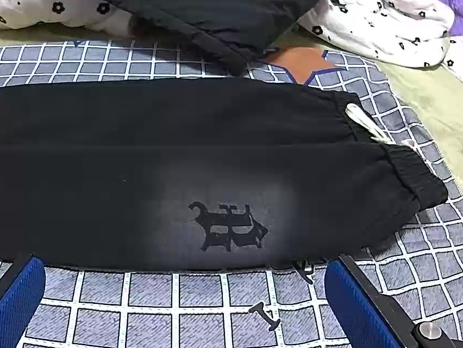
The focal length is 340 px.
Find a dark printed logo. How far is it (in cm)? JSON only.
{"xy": [228, 226], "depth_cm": 30.5}
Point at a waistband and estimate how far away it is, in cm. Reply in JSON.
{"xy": [413, 177], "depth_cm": 32.3}
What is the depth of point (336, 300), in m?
0.099
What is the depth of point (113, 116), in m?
0.432
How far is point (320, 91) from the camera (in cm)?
49.3
